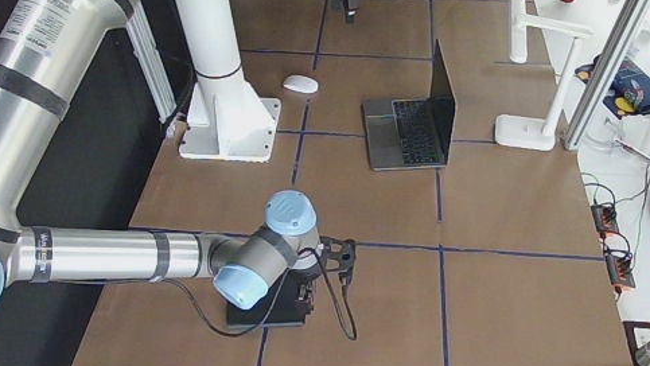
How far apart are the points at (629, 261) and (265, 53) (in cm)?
130.9
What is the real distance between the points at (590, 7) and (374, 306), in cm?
178.4
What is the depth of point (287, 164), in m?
1.406
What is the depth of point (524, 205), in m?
1.321
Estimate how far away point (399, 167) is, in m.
1.394
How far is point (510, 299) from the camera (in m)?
1.154
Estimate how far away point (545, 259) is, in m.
1.221
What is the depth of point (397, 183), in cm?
136.1
